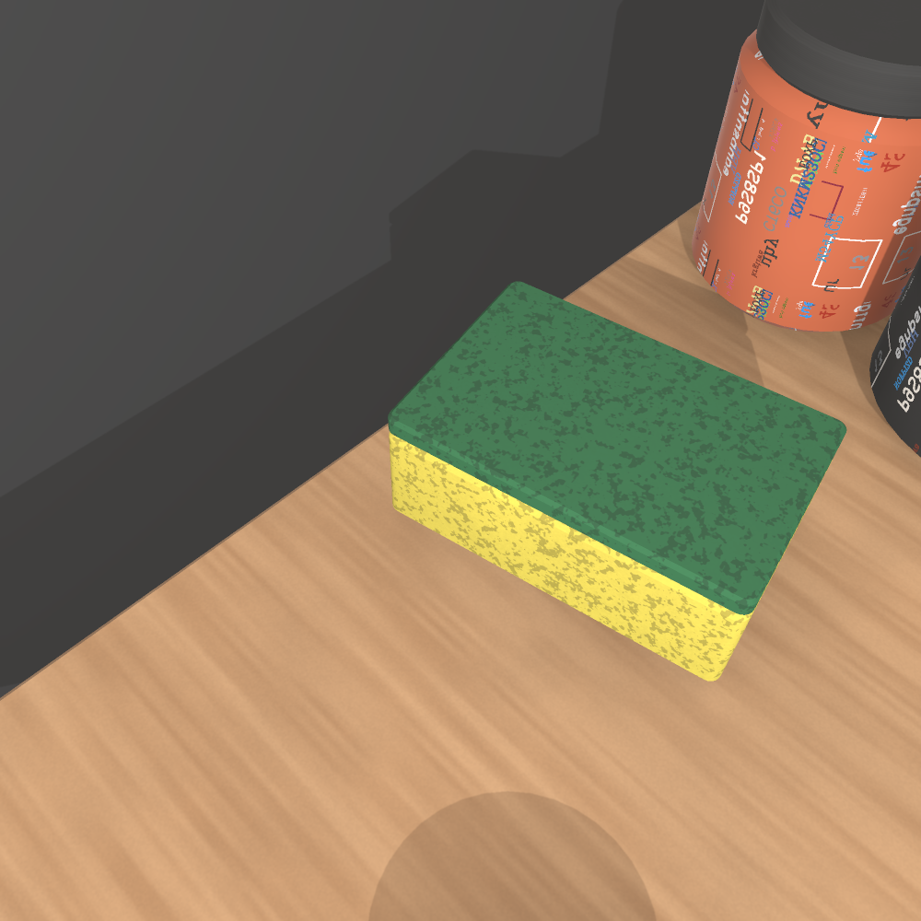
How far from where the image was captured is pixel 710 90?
596 mm

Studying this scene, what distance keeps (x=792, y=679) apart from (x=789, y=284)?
12.7 centimetres

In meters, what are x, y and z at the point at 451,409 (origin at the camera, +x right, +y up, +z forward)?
(-0.002, 0.013, 0.246)

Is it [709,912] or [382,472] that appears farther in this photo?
[382,472]

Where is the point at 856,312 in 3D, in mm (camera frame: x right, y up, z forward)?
(126, 47, 311)

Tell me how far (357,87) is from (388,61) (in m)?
0.017

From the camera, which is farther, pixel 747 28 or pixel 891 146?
pixel 747 28

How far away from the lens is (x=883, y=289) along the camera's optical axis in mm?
306

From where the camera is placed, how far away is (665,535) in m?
0.223

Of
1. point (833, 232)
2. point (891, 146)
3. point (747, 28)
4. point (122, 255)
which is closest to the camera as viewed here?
point (891, 146)

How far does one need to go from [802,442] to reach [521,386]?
0.071 meters

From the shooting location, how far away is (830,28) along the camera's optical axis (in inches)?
10.29

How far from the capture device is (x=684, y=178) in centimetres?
64.0

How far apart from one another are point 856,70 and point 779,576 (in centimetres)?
13.4

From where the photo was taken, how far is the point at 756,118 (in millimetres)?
281

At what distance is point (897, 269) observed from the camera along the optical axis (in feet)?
0.987

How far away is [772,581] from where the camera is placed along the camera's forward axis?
263 mm

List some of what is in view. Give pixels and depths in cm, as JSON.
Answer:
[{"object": "sponge", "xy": [610, 472], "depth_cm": 23.5}]
